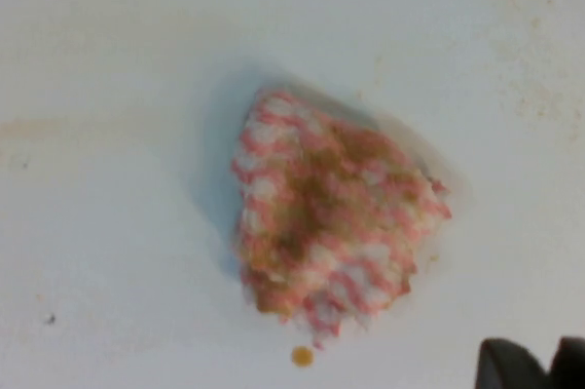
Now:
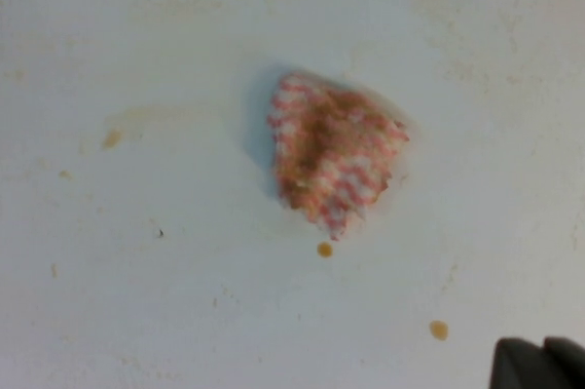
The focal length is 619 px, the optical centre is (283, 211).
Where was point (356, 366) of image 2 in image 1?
out of view
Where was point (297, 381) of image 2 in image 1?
out of view
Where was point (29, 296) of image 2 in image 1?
out of view
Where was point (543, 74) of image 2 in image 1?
out of view
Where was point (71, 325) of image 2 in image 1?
out of view
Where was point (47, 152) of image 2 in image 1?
out of view
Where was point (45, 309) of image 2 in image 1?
out of view
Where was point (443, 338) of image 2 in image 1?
out of view
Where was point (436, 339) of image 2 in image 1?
out of view
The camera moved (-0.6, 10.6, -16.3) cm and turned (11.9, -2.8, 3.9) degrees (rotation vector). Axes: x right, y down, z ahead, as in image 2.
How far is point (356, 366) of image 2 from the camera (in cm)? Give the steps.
Match in image 1: out of view, so can't triangulate
Estimated depth ≈ 44.3 cm
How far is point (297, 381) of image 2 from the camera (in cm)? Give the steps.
Match in image 1: out of view, so can't triangulate
Estimated depth ≈ 44.1 cm
